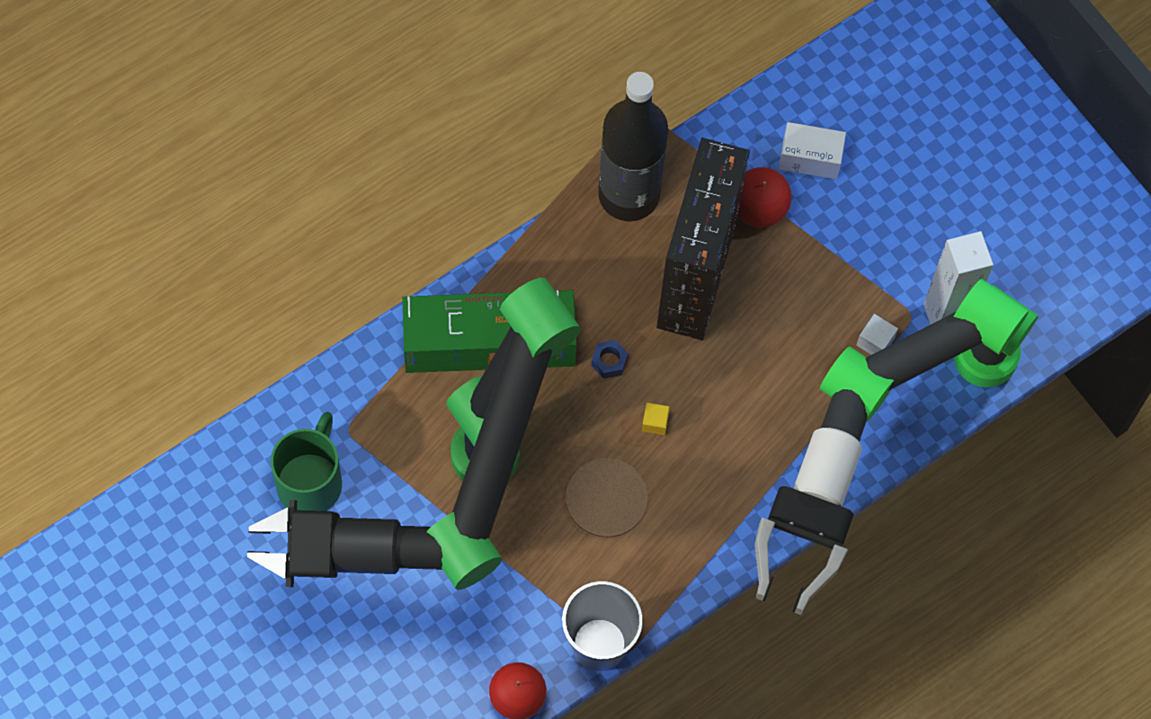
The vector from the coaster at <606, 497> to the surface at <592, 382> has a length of 0.15 meters.
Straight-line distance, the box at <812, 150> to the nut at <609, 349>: 0.35 meters.
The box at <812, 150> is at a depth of 3.50 meters.
